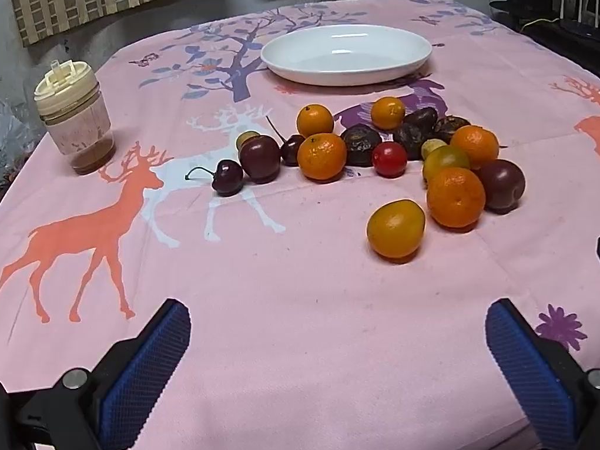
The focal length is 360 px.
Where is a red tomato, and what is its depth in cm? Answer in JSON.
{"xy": [388, 158], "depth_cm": 30.2}
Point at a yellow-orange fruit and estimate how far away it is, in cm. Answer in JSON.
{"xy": [395, 228], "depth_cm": 23.0}
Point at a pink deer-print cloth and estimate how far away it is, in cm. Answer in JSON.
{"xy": [283, 315], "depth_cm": 21.3}
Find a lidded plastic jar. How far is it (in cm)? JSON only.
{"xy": [74, 124], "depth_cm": 31.5}
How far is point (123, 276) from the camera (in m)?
0.241
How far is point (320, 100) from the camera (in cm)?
43.1
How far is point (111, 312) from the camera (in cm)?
21.6
